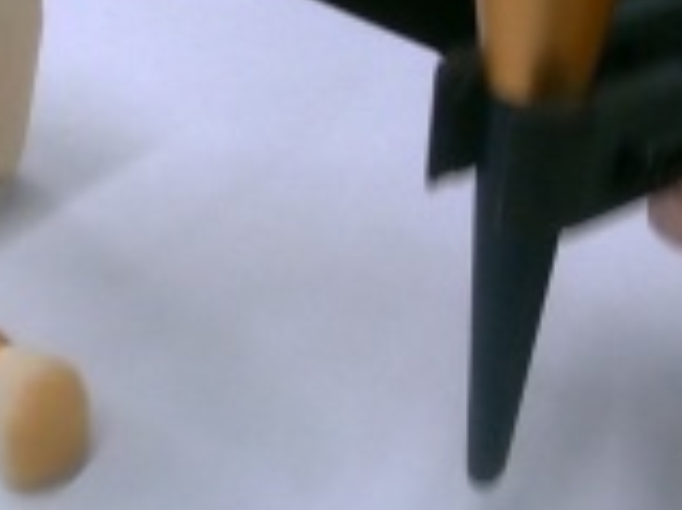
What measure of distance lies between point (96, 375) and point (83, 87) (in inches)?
7.34

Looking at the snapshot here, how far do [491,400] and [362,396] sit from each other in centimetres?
11.8

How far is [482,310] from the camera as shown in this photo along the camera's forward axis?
186mm

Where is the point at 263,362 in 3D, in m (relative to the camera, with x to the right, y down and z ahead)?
(-0.026, 0.036, 0.310)

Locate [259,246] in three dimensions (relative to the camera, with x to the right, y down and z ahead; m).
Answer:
(-0.032, -0.003, 0.362)

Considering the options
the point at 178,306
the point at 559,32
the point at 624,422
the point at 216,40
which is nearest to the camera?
the point at 559,32

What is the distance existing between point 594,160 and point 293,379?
0.168 m

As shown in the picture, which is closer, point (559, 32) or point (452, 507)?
point (559, 32)

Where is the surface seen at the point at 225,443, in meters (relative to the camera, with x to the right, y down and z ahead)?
(-0.035, 0.056, 0.276)

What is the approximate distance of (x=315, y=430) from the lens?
29.2 cm

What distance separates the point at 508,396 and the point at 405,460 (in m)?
0.104

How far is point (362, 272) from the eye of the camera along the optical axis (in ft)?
1.211

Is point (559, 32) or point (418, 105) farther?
point (418, 105)

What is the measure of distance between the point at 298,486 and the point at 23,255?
0.411 feet

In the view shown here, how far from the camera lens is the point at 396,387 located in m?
0.322

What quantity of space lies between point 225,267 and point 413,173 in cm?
13.4

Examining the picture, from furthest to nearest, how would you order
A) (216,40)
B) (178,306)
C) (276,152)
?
(216,40), (276,152), (178,306)

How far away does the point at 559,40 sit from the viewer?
15.4cm

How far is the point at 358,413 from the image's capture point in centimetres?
30.5

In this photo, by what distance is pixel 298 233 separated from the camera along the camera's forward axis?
0.377m

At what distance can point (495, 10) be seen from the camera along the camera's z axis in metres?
0.154

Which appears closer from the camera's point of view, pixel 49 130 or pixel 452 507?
pixel 452 507

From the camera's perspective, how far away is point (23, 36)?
0.989 ft
